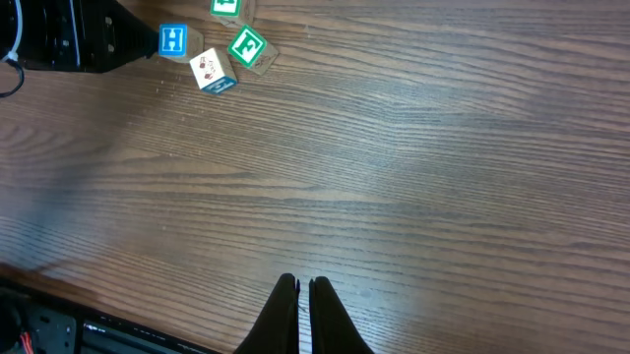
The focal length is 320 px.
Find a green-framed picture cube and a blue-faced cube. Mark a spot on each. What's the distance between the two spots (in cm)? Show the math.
Green-framed picture cube: at (250, 48), depth ≈ 29.1 cm
Blue-faced cube: at (180, 38), depth ≈ 29.9 cm
Offset in the image plane ≈ 6.9 cm
Depth offset = 29.9 − 29.1 = 0.8 cm
Distance = √(offset in the image plane² + depth offset²) = √(6.9² + 0.8²) = 6.9 cm
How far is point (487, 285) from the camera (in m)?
0.282
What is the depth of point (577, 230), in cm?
26.4
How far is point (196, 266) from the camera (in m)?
0.353
